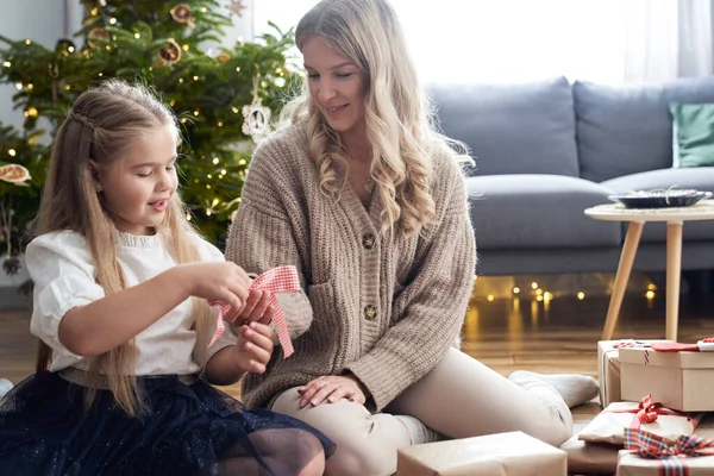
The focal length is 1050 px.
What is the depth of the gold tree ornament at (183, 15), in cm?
375.8
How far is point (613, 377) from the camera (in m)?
2.268
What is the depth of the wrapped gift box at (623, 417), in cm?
188.9
